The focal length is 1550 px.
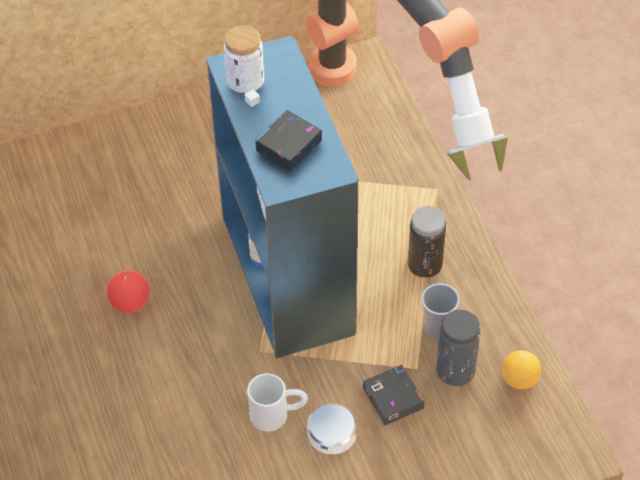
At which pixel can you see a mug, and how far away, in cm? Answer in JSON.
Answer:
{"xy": [270, 402], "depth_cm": 272.2}

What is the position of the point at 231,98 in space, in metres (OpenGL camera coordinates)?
(-0.146, 0.234, -2.556)

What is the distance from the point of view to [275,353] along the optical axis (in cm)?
276.7

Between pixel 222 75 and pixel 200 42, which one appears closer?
pixel 222 75

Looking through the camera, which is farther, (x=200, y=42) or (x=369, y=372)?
(x=200, y=42)

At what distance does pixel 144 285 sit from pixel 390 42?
1.561m

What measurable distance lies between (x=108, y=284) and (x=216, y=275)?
20.6cm

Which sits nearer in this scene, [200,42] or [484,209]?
[200,42]

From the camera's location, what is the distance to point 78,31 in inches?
117.85

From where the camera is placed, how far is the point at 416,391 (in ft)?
8.879

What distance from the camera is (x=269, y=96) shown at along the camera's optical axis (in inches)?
100.71

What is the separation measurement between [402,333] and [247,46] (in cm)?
63.9

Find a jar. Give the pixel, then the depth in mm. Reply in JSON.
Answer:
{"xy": [426, 242], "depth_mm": 2786}

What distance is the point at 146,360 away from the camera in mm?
2782

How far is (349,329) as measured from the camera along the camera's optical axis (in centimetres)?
278.5

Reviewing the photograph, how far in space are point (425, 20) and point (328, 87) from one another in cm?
46.2

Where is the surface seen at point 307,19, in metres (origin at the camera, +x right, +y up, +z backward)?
(-0.025, 0.439, -3.078)

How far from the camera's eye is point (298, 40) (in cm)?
324.2

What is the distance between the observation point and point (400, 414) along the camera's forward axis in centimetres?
269.1
